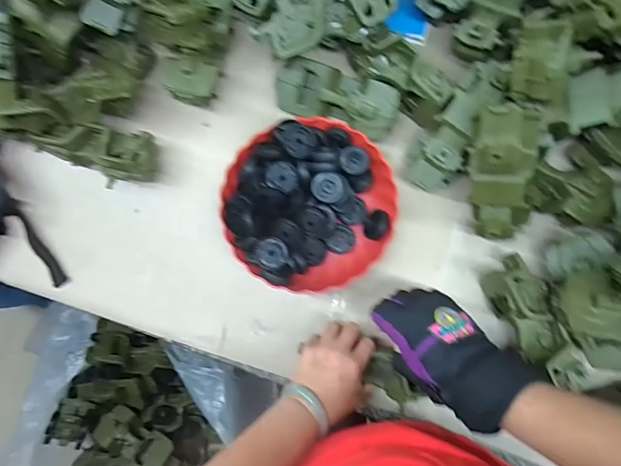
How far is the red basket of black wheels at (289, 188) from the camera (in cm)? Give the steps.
Edges: (221, 204), (398, 204)
Physical span ~ 24.8 cm
Apparent span = 398 - 221 = 177 px
Focal length ~ 390 px
Depth = focal length * physical span / apparent span = 390 * 24.8 / 177 = 54.6 cm
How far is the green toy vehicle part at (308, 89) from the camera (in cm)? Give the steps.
Edges: (275, 81), (339, 80)
Physical span ~ 9.3 cm
Apparent span = sqrt((339 - 275)**2 + (81 - 80)**2) = 64 px
Depth = focal length * physical span / apparent span = 390 * 9.3 / 64 = 56.7 cm
